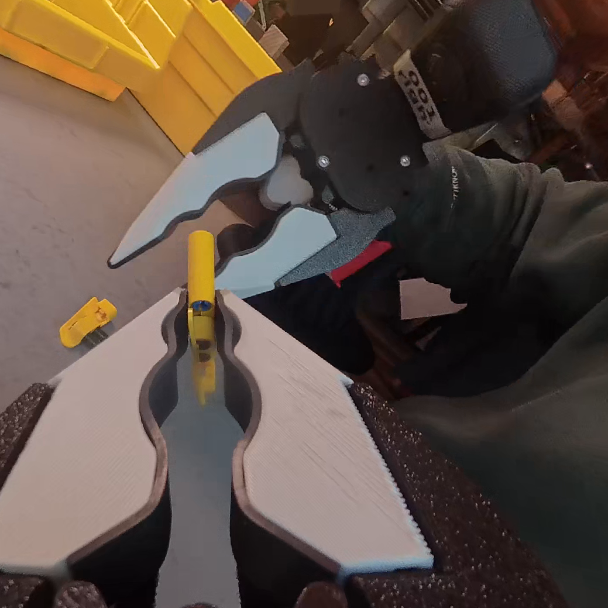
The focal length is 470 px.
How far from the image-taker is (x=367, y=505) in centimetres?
7.3

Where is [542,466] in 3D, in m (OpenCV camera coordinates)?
(0.115, 0.084, 0.262)

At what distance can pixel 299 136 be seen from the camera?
24.1 centimetres

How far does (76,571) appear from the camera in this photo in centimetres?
5.6

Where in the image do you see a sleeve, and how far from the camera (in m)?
[560,298], 0.387 m

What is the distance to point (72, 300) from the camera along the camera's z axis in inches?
8.57

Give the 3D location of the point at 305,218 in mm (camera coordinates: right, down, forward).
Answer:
(-3, -41, 242)

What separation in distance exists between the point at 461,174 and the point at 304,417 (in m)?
0.331

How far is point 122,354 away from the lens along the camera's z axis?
98 millimetres

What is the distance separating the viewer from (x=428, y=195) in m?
0.358

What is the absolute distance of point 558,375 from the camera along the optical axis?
1.080 ft

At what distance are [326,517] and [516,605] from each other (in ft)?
0.082

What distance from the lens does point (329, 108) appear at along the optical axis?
24.2 centimetres
